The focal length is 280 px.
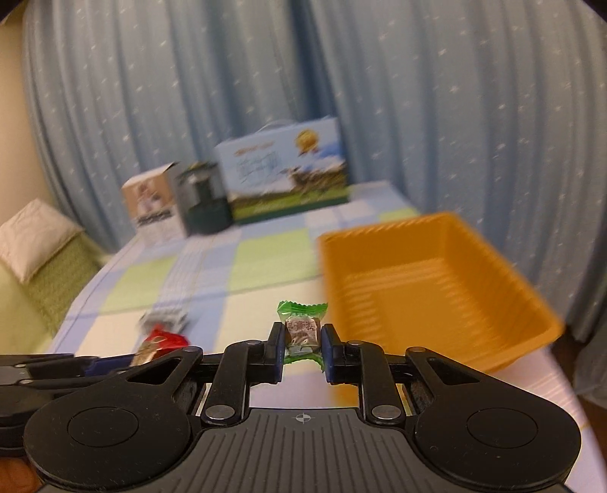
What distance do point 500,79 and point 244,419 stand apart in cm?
94.4

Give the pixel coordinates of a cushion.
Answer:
(32, 237)

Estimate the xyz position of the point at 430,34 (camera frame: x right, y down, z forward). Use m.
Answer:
(0.339, -0.608, 0.515)

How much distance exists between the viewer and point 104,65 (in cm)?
72.5

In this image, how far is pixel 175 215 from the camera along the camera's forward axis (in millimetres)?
644

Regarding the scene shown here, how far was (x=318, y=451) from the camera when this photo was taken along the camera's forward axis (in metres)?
0.046

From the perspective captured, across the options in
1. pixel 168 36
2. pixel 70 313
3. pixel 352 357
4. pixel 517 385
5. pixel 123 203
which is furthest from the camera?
pixel 123 203

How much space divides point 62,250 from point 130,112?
0.695m

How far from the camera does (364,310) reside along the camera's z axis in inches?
13.85

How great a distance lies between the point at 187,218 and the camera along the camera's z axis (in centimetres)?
65.3

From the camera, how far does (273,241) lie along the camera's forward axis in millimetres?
561

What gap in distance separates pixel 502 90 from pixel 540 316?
0.751 m

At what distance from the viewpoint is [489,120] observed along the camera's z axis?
609 millimetres

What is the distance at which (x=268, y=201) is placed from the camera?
0.641 meters

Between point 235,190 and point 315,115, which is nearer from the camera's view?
point 235,190

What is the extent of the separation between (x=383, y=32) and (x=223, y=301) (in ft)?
2.516

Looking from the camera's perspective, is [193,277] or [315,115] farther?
[315,115]

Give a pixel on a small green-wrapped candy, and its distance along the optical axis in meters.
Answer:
[302,326], 0.136 meters

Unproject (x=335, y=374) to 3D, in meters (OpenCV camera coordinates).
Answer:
(0.011, 0.038, 0.092)
